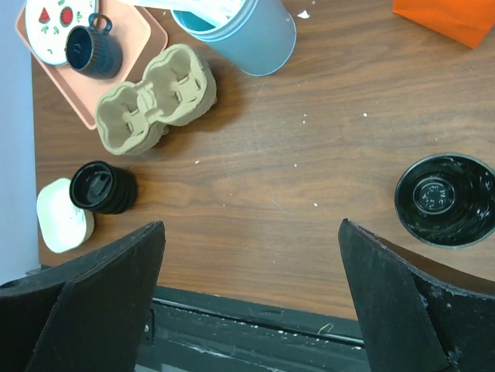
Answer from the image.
- 20 cm of clearance, enough for the cup at pixel (x=93, y=52)? Reply YES or NO.
= YES
- How far is the cup at pixel (x=93, y=52) from me, looking through this camera? [cm] Digits only.
= 50.3
